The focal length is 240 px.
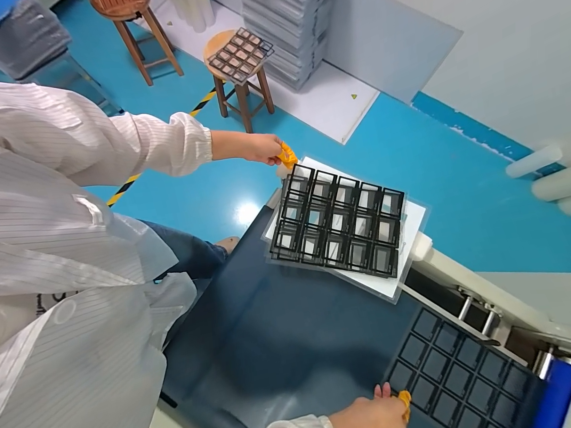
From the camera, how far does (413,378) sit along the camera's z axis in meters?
0.538

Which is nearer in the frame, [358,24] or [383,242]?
[383,242]

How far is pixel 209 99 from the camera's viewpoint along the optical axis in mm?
1726

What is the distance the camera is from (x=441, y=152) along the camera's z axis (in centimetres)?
177.5

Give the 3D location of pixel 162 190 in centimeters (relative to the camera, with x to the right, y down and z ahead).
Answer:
(-73.9, -13.9, 145.9)

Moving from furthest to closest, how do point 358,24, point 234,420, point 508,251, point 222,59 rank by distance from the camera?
point 508,251
point 358,24
point 222,59
point 234,420

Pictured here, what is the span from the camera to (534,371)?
22.16 inches

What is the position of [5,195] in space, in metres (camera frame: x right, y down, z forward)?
(-0.228, -0.015, 0.198)

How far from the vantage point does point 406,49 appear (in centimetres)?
150.3

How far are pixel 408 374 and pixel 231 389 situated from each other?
1.285ft

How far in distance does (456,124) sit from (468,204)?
601 millimetres

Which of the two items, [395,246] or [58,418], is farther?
[395,246]

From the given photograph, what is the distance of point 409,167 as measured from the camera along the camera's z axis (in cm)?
190.7

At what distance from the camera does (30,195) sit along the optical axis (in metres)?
0.218

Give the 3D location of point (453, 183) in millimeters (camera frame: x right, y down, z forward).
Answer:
(1262, -225, 1823)

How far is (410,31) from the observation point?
1.425 metres

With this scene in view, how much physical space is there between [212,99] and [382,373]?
5.955 ft

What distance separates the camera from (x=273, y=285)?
0.596 meters

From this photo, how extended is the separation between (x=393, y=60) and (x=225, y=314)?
182.1cm

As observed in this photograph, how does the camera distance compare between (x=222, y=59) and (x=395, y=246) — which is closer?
(x=395, y=246)

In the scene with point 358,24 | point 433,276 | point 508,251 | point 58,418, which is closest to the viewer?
point 58,418

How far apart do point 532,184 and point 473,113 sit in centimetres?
59.0

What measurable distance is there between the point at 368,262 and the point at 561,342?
454 mm
